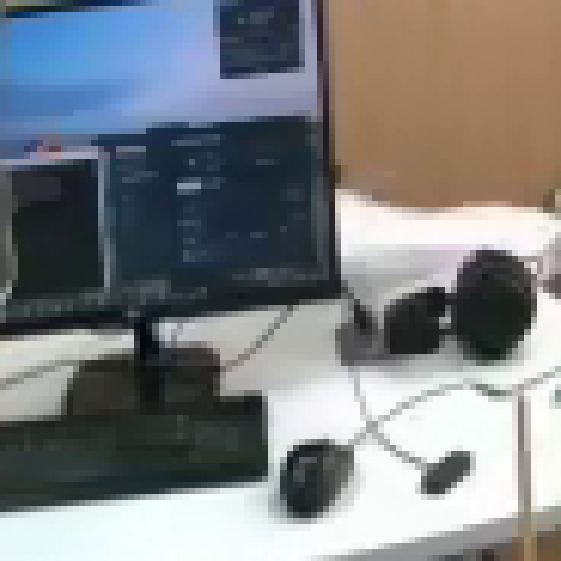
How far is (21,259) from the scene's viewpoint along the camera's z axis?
1.098m

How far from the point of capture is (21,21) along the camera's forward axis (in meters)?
1.078

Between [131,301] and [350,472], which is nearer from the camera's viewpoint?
[350,472]

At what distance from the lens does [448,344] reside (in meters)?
1.180

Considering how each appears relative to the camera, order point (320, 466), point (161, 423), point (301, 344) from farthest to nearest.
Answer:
point (301, 344) → point (161, 423) → point (320, 466)

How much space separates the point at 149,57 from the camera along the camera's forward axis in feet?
3.560

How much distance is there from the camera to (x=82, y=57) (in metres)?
1.083

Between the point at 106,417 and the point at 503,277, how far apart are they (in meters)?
0.528

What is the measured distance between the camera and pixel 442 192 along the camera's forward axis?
2.808 m

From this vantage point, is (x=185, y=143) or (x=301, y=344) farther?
(x=301, y=344)

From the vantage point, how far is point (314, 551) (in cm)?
80.1

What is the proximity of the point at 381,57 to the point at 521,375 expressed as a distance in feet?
5.684

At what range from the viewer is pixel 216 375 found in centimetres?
113.4

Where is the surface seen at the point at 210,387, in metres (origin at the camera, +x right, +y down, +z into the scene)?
(-0.091, 0.102, 1.105)

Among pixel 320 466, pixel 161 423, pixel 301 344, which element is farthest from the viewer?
pixel 301 344

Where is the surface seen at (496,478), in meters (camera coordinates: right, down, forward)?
(0.221, 0.151, 0.877)

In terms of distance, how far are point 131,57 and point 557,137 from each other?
214.4cm

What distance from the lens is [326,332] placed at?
4.163 ft

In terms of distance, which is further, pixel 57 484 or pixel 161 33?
pixel 161 33

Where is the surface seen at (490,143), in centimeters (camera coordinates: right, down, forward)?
(71.3, -35.3, 281.8)

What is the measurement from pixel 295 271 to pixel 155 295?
7.30 inches

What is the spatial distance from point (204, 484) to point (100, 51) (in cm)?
45.0

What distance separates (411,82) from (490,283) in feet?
5.559
